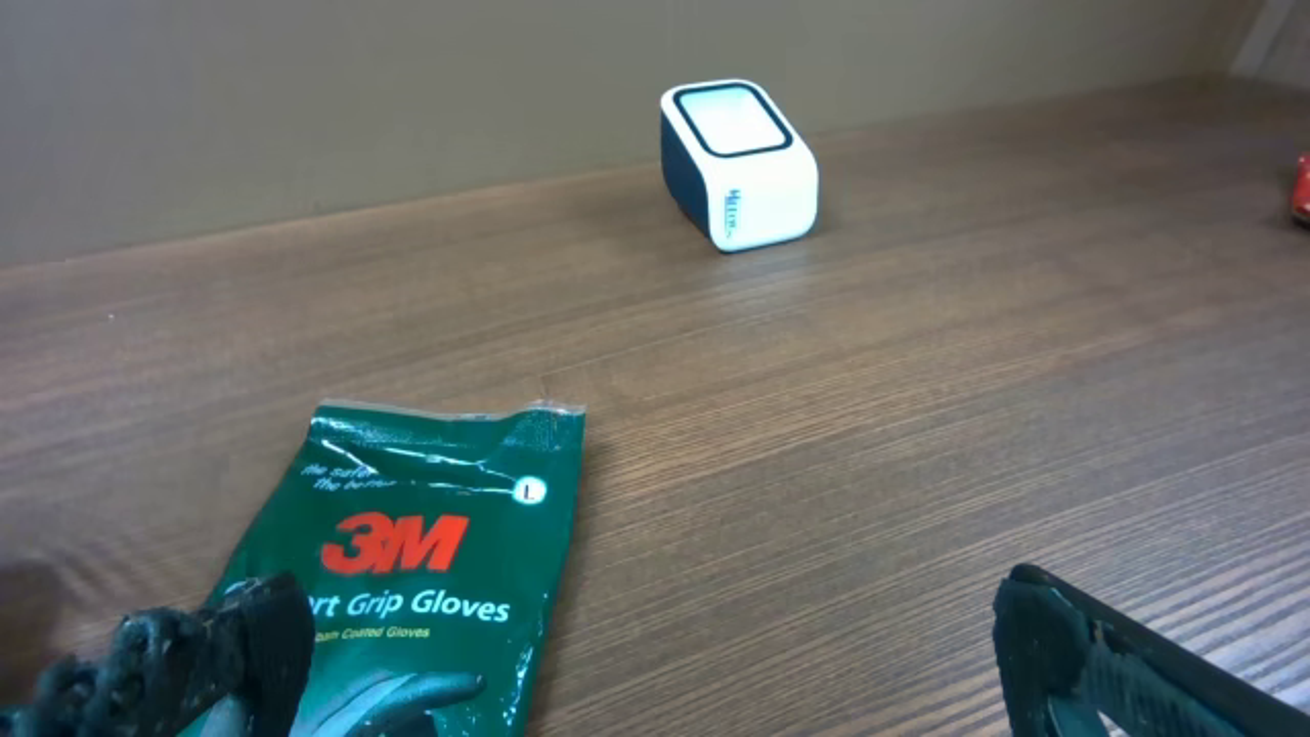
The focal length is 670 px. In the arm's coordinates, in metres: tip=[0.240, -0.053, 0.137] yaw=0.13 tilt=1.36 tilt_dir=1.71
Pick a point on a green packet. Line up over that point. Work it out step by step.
Green packet: at (416, 518)
Spot straight below the gripper: below the image
Error right in the image ≈ -0.104 m
Error up in the image ≈ 0.125 m
Image right, in the arm's axes = (cos(yaw), sin(yaw)) = (cos(0.13), sin(0.13)) = (0.992, 0.130)
Image up, in the arm's axes = (-sin(yaw), cos(yaw)) = (-0.130, 0.992)
Move = error right × image right + error up × image up = -0.104 × (0.992, 0.130) + 0.125 × (-0.130, 0.992) = (-0.119, 0.110) m
Goal = tip + move = (0.240, -0.053) + (-0.119, 0.110) = (0.121, 0.057) m
Length of the move = √((-0.119)² + 0.110²) = 0.162 m
Lined up before moving (within 0.02 m)? 0.162 ≥ 0.02, so no
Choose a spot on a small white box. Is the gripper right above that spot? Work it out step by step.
Small white box: at (739, 162)
Spot straight below the gripper: below the image
Error right in the image ≈ 0.055 m
Error up in the image ≈ 0.398 m
Image right, in the arm's axes = (cos(yaw), sin(yaw)) = (cos(0.13), sin(0.13)) = (0.992, 0.130)
Image up, in the arm's axes = (-sin(yaw), cos(yaw)) = (-0.130, 0.992)
Move = error right × image right + error up × image up = 0.055 × (0.992, 0.130) + 0.398 × (-0.130, 0.992) = (0.003, 0.402) m
Goal = tip + move = (0.240, -0.053) + (0.003, 0.402) = (0.243, 0.349) m
Length of the move = √(0.003² + 0.402²) = 0.402 m
Lined up (within 0.02 m)? 0.402 ≥ 0.02, so no
